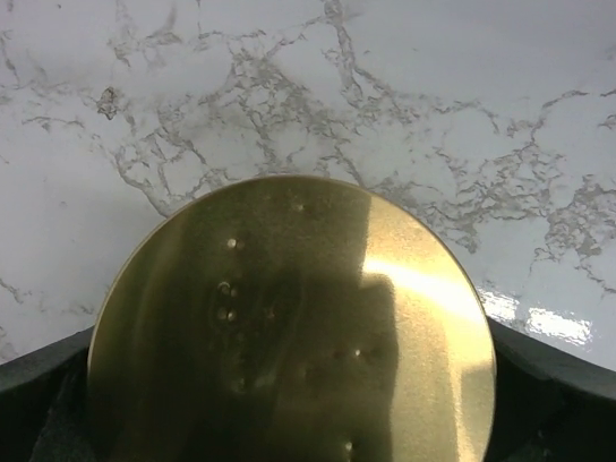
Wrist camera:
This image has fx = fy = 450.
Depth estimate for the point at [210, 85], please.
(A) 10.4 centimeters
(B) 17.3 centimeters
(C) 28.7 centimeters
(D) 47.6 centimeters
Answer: B
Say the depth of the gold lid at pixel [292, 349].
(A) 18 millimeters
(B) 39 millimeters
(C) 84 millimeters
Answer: C
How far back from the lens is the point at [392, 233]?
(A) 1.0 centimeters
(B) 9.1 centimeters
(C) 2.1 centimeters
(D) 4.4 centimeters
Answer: B
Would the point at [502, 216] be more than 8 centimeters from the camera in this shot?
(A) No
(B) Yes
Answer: B
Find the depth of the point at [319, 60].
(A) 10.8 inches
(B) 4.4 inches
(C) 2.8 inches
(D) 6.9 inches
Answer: D
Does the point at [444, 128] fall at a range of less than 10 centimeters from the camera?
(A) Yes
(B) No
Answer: B
